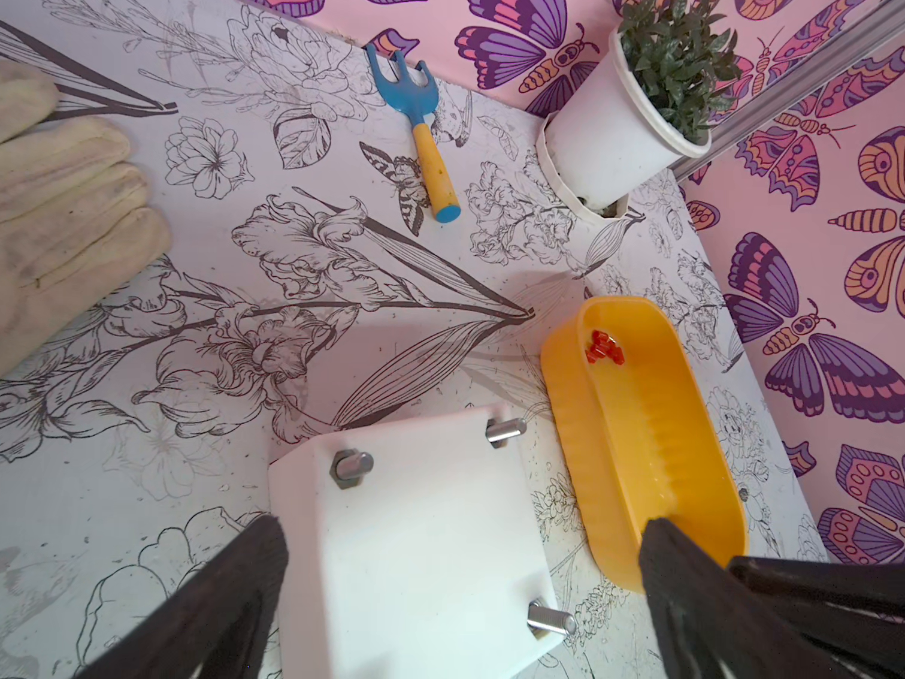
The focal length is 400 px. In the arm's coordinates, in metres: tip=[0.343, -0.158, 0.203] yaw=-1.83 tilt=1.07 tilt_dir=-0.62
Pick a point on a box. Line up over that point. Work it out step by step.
Box: pixel (408, 552)
Where the gripper would land: (352, 543)
Error right in the picture ≈ 0.025 m
Error up in the picture ≈ -0.003 m
Picture right, in the arm's axes = (cos(yaw), sin(yaw)) = (cos(-1.83), sin(-1.83)) = (-0.256, -0.967)
Picture up, in the arm's axes = (-sin(yaw), cos(yaw)) = (0.967, -0.256)
Move = error right * picture right + error up * picture up = 0.025 * (-0.256, -0.967) + (-0.003) * (0.967, -0.256) = (-0.009, -0.023) m
Goal = tip + move = (0.343, -0.158) + (-0.009, -0.023) = (0.334, -0.181) m
Length of the move = sqrt((-0.009)^2 + (-0.023)^2) = 0.025 m
Lined up before moving (within 0.02 m)? 0.025 >= 0.02, so no
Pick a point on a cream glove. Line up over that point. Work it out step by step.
Cream glove: pixel (15, 209)
Where the gripper would land: (352, 543)
Error right in the picture ≈ -0.173 m
Error up in the picture ≈ 0.149 m
Picture right, in the arm's axes = (cos(yaw), sin(yaw)) = (cos(-1.83), sin(-1.83)) = (-0.256, -0.967)
Picture up, in the arm's axes = (-sin(yaw), cos(yaw)) = (0.967, -0.256)
Move = error right * picture right + error up * picture up = -0.173 * (-0.256, -0.967) + 0.149 * (0.967, -0.256) = (0.188, 0.129) m
Goal = tip + move = (0.343, -0.158) + (0.188, 0.129) = (0.531, -0.029) m
Length of the move = sqrt(0.188^2 + 0.129^2) = 0.228 m
Lined up before moving (within 0.02 m)? 0.228 >= 0.02, so no
